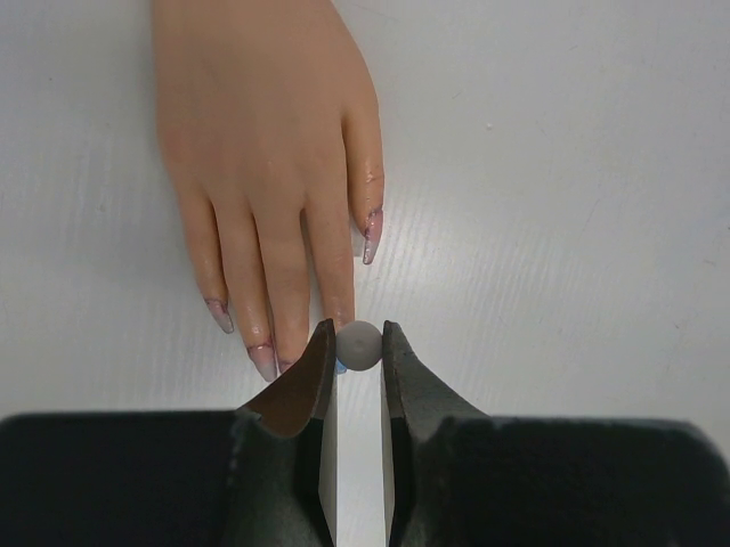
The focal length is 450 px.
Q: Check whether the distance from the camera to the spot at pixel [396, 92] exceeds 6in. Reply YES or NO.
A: YES.
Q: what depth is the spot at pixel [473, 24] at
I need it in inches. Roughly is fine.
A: I'd estimate 8in.
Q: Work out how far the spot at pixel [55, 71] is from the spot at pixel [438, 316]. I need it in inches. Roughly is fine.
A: Looks like 8in.
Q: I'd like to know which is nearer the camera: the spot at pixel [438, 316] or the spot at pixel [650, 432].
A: The spot at pixel [650, 432] is closer to the camera.
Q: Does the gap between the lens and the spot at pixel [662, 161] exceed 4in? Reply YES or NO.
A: YES.
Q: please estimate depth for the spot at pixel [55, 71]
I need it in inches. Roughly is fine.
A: Roughly 7in.
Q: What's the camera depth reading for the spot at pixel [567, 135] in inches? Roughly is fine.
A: Estimated at 9in.
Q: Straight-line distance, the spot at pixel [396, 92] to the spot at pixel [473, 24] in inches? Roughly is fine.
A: 2in
